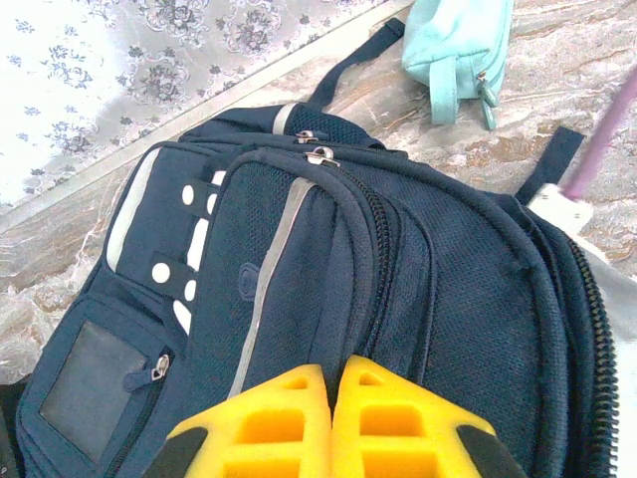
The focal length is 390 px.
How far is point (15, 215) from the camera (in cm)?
44.7
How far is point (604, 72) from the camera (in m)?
0.38
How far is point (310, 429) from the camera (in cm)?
6.3
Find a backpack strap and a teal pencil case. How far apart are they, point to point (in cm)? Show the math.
Backpack strap: at (392, 32), depth ≈ 44.1 cm
Teal pencil case: at (456, 39), depth ≈ 33.9 cm
Gap across the image ≈ 7.0 cm
Depth gap = 44.1 - 33.9 = 10.2 cm
Straight-line distance = √(gap across the image² + depth gap²) = √(7.0² + 10.2²) = 12.4 cm
